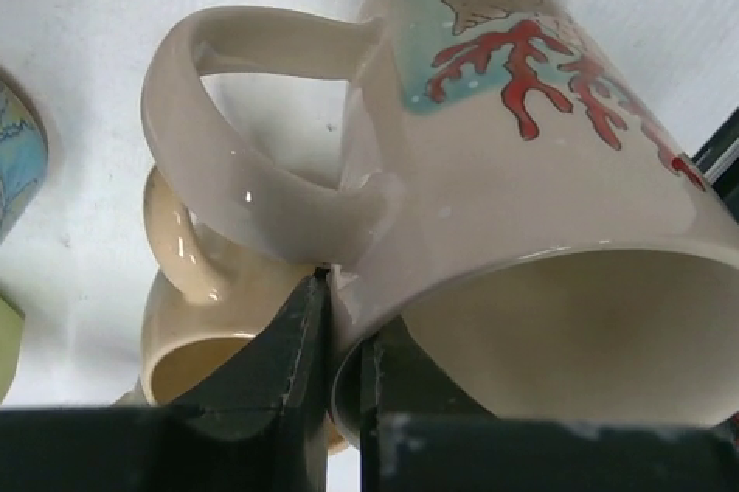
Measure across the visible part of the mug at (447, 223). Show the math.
Physical size ≈ 7.5 cm
Opposite edges: (333, 303), (632, 95)
Size in pixels = sqrt((632 - 333)^2 + (303 - 95)^2) = 364 px
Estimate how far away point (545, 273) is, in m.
0.172
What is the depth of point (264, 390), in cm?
8.2
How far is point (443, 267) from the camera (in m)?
0.097
